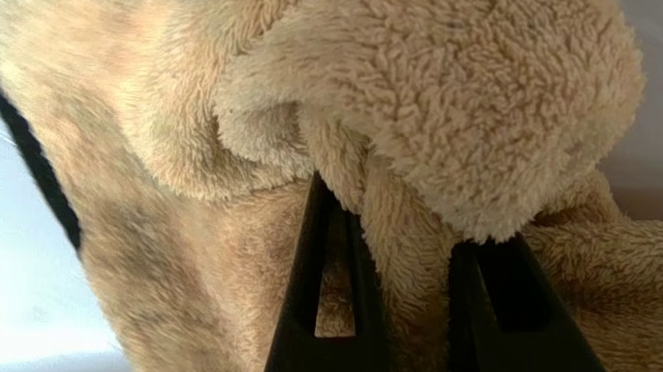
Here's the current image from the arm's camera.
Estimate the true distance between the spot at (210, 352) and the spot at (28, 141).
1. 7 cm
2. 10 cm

1.

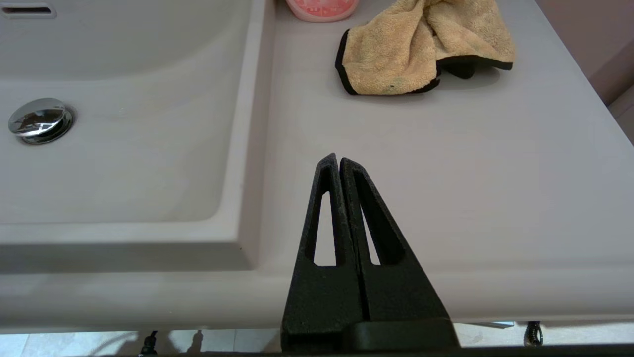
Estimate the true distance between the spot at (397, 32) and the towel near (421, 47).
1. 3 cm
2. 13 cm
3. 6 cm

1.

